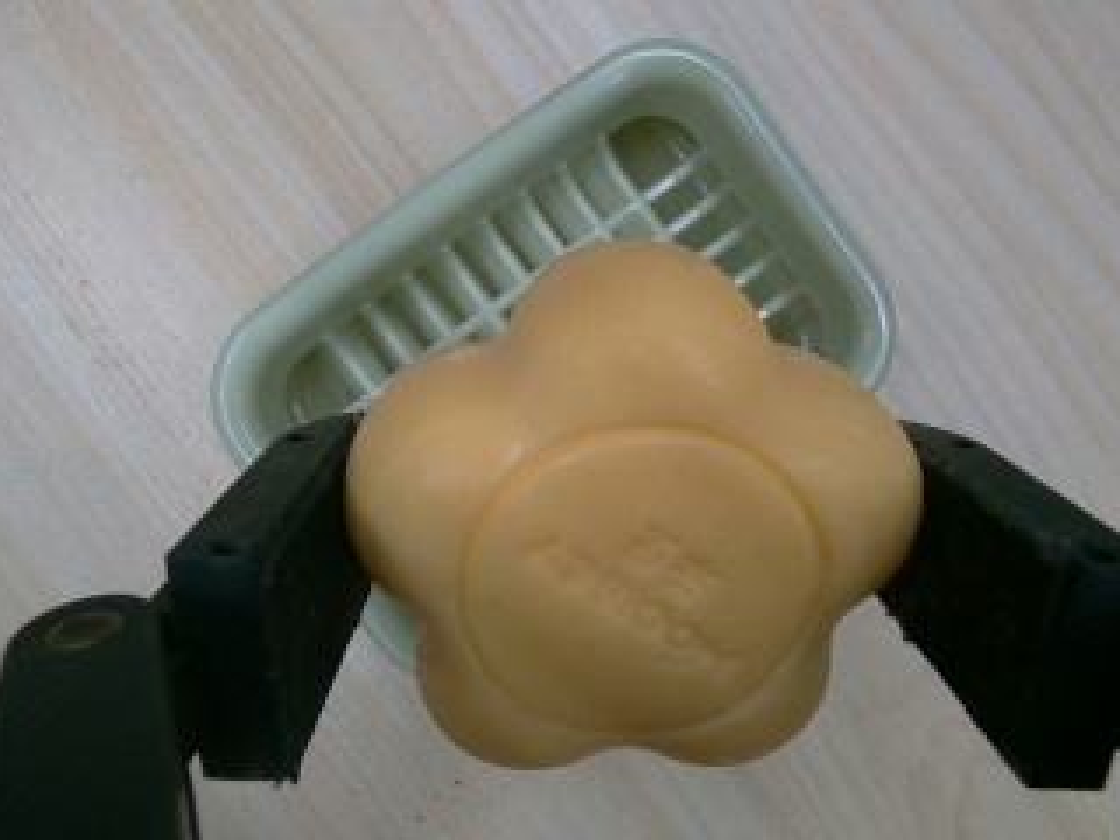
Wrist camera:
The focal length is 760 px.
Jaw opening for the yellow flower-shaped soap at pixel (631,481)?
Looks like 53 millimetres.
